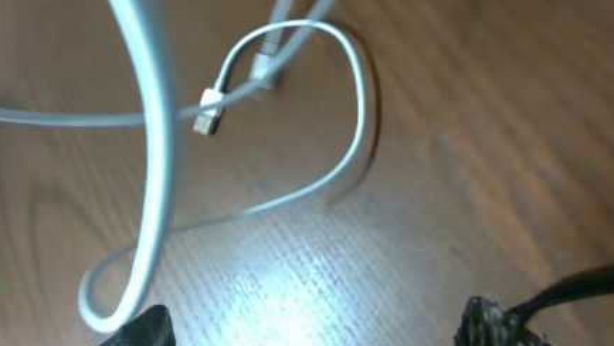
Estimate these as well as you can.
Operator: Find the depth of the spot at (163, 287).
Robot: The spot at (163, 287) sits about 27.6 cm away.
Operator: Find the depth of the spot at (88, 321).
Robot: The spot at (88, 321) sits about 29.7 cm away.
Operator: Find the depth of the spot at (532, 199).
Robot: The spot at (532, 199) sits about 20.2 cm away.
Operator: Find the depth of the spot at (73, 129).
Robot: The spot at (73, 129) sits about 32.6 cm away.
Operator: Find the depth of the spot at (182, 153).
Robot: The spot at (182, 153) sits about 28.3 cm away.
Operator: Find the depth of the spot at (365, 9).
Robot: The spot at (365, 9) sits about 24.7 cm away.
